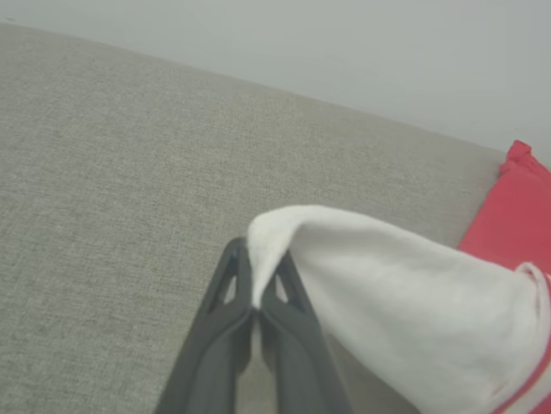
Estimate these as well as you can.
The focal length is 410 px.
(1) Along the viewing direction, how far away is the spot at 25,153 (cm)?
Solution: 24.0 centimeters
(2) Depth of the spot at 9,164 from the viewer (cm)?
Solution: 22.9 centimeters
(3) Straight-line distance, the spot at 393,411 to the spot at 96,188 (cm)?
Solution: 18.9 centimeters
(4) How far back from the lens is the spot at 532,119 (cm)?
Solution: 61.7 centimeters
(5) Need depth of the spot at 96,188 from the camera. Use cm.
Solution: 23.0 centimeters
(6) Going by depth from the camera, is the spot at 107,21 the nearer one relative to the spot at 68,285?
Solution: No
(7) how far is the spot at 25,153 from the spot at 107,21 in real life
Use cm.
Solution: 39.3 centimeters
